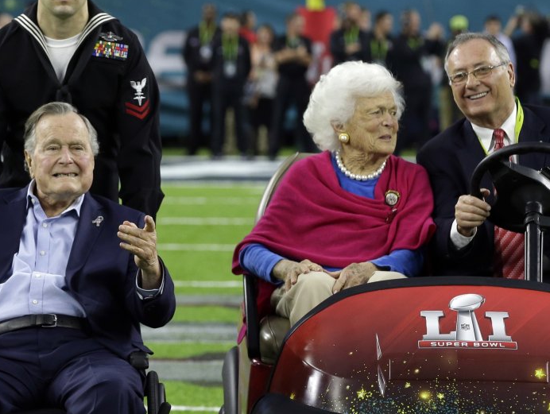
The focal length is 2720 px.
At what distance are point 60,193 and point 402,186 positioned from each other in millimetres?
1259

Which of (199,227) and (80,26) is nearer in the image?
(80,26)

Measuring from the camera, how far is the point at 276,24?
38.7 meters

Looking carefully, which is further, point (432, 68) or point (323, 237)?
point (432, 68)

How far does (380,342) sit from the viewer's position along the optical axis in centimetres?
673

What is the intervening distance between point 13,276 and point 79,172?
40 cm

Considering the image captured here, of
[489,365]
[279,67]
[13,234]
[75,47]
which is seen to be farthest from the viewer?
[279,67]

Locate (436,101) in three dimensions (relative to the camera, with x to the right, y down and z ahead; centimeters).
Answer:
(225, -147, 3781)

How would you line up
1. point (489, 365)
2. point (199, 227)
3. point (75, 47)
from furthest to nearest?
point (199, 227) → point (75, 47) → point (489, 365)

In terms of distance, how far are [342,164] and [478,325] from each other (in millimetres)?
2258

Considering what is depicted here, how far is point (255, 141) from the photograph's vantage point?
3735cm

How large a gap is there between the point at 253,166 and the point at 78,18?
24.4 meters

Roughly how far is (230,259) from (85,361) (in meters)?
12.3

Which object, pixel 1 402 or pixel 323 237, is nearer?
pixel 1 402

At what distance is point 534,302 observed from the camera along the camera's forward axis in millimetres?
6926

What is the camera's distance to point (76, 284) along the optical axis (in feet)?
25.8

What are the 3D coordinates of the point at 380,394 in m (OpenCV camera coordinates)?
(0.25, 0.45, 6.51)

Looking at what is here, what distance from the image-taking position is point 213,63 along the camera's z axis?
3595 centimetres

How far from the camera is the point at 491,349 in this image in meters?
6.61

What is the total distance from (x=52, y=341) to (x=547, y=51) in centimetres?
3031

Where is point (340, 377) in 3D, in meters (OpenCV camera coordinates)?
(0.16, 0.42, 6.64)

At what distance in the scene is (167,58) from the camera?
38.5 meters

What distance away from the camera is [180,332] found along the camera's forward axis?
14.8 meters
